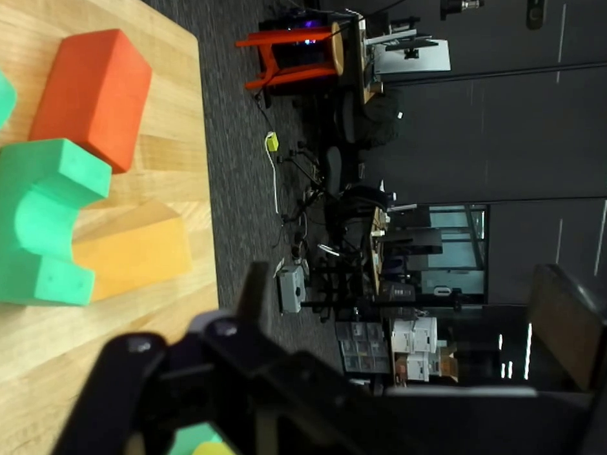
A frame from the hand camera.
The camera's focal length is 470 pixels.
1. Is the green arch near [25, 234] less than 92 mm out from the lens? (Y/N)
N
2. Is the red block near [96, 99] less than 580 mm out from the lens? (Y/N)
Y
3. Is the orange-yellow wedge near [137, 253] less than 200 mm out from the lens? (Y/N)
N
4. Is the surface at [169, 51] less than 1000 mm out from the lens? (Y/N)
Y
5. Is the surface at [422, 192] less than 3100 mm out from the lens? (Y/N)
N
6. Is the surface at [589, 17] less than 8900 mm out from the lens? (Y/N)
Y
